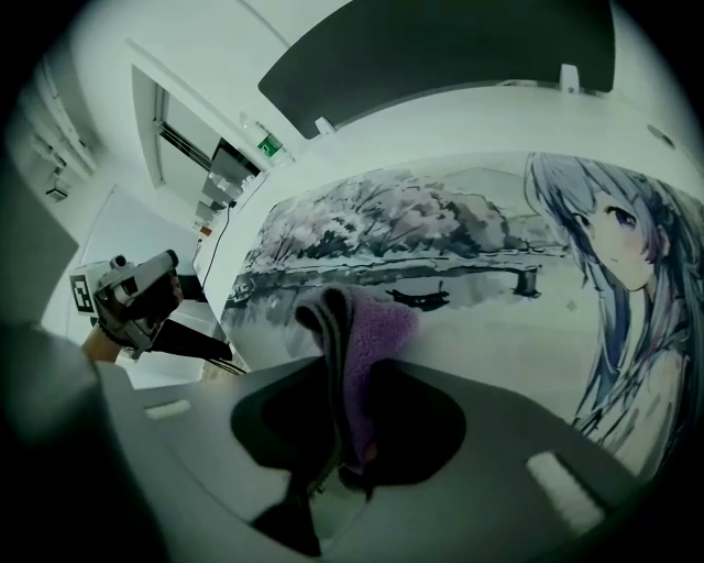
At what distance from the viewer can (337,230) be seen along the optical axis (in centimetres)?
19.1

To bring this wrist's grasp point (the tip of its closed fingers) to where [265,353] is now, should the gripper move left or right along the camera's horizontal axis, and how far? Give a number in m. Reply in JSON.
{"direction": "left", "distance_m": 0.097}

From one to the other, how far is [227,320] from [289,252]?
7.90 inches

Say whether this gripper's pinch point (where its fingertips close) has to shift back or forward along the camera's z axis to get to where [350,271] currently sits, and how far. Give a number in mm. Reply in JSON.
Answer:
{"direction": "forward", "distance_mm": 49}

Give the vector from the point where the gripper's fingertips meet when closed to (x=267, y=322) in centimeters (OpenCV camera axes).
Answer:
(-10.1, 0.7, 8.7)

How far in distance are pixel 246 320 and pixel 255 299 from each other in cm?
3.6

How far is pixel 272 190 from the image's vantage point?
1.461 ft

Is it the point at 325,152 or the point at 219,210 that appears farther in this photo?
the point at 219,210

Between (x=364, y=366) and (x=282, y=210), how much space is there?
336mm

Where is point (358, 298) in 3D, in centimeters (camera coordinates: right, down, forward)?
(0.3, 1.3, 9.6)

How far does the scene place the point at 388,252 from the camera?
141mm

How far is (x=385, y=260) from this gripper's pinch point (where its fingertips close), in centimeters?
8.2

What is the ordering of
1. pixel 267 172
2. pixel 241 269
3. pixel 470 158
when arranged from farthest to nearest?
pixel 267 172
pixel 241 269
pixel 470 158

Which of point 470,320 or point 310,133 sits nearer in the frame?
point 470,320

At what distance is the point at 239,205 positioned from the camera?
2.092 feet

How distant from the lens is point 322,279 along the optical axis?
0.557ft

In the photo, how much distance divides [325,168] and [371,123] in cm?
16.0

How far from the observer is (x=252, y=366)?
0.18 metres

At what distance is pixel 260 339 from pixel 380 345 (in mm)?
174

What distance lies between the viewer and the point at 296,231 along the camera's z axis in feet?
0.80

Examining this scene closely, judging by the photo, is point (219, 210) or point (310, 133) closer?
point (310, 133)

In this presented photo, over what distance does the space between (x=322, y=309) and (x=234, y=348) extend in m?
0.23

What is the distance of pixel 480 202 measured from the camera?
0.11 meters

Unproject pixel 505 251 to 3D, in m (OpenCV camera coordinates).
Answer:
(0.104, -0.016, 0.090)

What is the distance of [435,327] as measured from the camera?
99mm

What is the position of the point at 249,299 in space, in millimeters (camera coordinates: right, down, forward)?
(-170, 40, 246)

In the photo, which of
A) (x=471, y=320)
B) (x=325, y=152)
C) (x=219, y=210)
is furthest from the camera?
(x=219, y=210)
